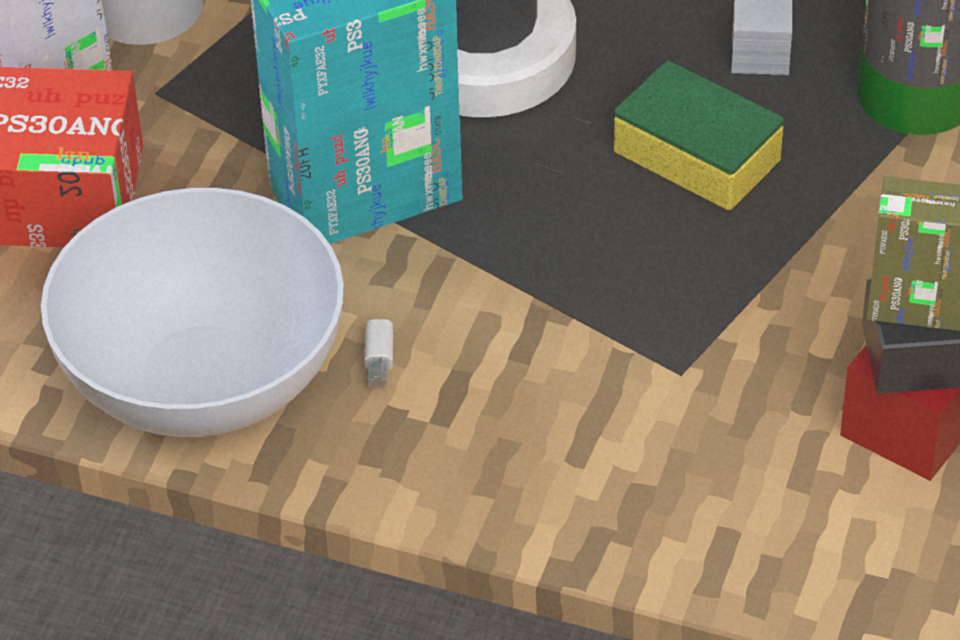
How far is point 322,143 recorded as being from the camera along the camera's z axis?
174.9 cm

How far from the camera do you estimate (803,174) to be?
184.5 cm

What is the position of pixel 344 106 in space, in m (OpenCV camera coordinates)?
(-0.078, -0.124, 1.736)

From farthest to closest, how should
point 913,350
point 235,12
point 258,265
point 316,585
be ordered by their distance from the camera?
1. point 316,585
2. point 235,12
3. point 258,265
4. point 913,350

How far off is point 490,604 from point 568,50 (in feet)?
3.339

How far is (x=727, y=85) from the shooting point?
1.900 metres

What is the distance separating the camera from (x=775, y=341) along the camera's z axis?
5.754 ft

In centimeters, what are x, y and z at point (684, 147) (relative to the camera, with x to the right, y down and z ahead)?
(12.4, -10.4, 181.2)

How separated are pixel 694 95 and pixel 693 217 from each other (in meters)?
0.078

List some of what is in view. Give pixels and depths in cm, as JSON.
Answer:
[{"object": "cube", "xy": [762, 36], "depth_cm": 188.3}, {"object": "plug", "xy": [378, 351], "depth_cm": 173.5}]

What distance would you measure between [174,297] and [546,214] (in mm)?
233

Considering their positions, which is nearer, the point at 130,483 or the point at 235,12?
the point at 130,483

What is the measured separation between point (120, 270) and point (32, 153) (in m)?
0.091

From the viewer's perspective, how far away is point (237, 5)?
196.2cm

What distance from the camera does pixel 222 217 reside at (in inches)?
69.33

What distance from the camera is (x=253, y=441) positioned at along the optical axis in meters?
1.709

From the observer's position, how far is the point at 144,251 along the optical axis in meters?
1.762

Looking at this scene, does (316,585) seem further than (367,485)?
Yes
